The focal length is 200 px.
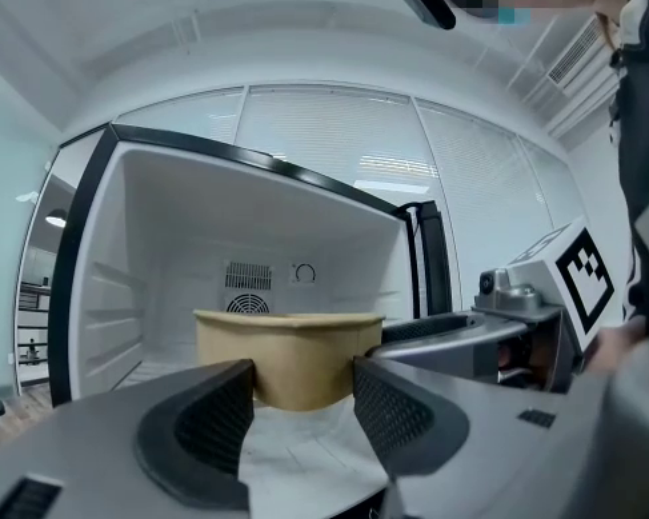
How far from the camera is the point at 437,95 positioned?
3.908 ft

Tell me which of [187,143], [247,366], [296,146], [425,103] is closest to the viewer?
[247,366]

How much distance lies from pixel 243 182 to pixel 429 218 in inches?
10.54

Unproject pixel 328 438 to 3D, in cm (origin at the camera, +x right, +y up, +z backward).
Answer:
(1.8, -35.5, -32.1)

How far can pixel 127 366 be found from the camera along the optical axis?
0.157 m

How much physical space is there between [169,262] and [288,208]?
9.09 inches

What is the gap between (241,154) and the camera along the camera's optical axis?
0.591 feet

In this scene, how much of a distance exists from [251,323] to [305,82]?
1530 mm

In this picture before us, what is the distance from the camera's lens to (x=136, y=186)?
0.146m

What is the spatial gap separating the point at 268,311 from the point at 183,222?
21.7 centimetres

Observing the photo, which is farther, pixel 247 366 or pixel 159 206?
pixel 159 206

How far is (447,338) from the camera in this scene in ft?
0.346

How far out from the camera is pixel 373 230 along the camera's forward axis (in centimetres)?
31.7

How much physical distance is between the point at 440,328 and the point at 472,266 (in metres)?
0.928

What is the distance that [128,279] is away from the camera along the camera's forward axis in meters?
0.169

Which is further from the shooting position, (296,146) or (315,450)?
(296,146)

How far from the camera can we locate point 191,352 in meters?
0.275

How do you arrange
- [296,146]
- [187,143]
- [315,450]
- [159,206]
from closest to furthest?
1. [187,143]
2. [159,206]
3. [315,450]
4. [296,146]

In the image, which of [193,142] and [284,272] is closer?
[193,142]

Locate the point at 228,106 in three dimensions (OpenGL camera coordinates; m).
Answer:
(-0.558, 0.948, -0.969)

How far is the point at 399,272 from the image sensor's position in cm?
30.5

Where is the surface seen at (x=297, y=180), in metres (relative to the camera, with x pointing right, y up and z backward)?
(-0.028, 0.087, -0.213)

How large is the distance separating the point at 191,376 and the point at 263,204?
8.27 inches
